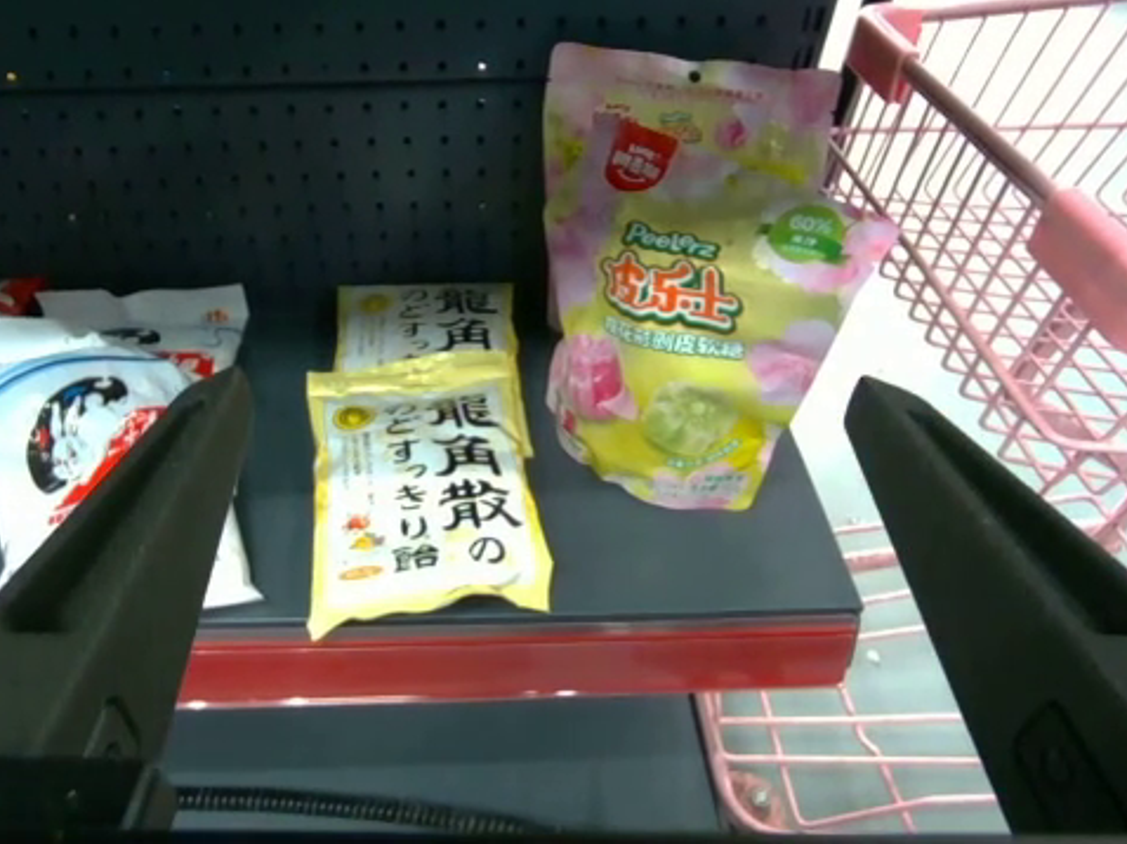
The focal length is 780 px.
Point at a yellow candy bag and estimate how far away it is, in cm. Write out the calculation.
Location: (427, 515)
Opposite edges: (317, 503), (523, 478)
Size in the image = sqrt((523 - 317)^2 + (503 - 478)^2) = 208 px
Physical size ≈ 11.3 cm
Depth = focal length * physical size / size in the image = 780 * 11.3 / 208 = 42.4 cm
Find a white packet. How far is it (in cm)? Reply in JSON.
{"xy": [76, 392], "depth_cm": 41.8}
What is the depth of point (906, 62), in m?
0.401
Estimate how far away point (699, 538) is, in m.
0.431
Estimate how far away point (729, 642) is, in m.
0.403
